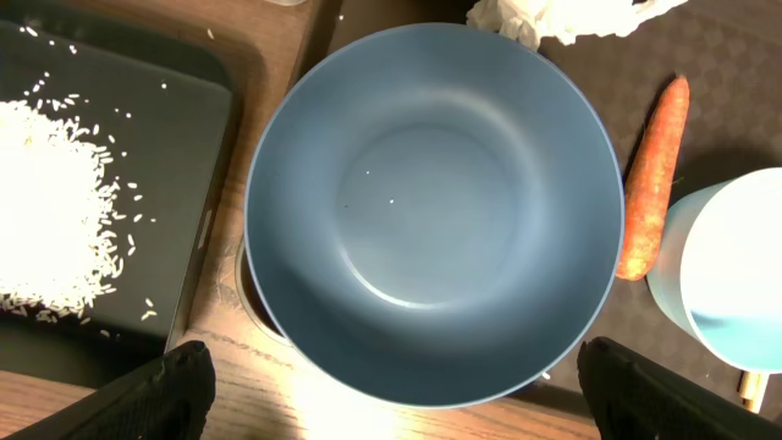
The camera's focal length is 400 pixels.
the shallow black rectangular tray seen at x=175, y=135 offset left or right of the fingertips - Left: 132 mm.
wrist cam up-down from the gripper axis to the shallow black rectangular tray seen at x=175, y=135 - Up: 14 mm.
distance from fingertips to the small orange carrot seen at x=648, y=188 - 224 mm.
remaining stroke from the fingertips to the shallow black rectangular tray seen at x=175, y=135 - 166 mm.
